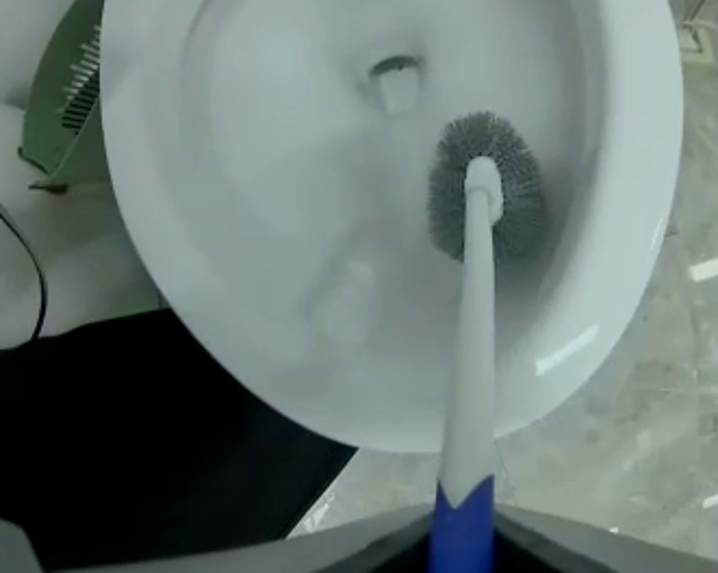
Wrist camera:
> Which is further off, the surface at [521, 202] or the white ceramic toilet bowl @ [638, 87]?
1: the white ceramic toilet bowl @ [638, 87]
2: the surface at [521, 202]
2
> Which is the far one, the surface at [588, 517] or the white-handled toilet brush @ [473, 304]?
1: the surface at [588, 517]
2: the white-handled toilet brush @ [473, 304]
1
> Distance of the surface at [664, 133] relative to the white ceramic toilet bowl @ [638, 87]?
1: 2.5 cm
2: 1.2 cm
1
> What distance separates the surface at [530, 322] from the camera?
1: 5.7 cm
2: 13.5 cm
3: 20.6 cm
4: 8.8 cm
2
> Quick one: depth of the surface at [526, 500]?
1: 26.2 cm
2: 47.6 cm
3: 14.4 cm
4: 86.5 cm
2
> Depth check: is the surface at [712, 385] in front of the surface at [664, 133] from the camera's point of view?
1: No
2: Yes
1
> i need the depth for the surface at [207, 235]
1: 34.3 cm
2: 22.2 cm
2
